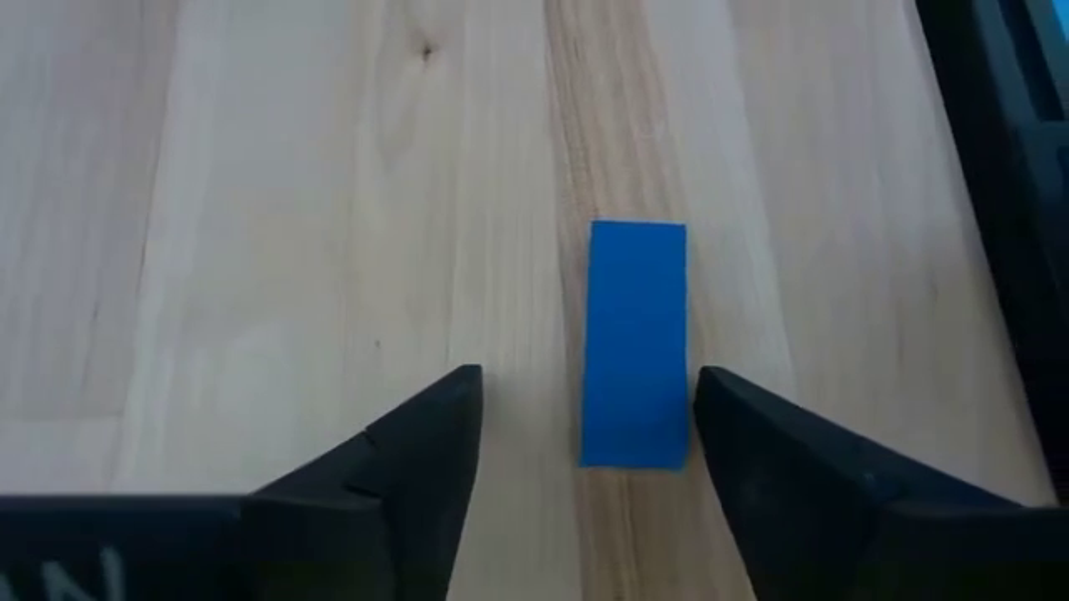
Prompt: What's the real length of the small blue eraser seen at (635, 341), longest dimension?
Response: 51 millimetres

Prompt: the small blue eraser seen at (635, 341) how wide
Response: 21 millimetres

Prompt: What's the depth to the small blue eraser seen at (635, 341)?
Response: 110 millimetres

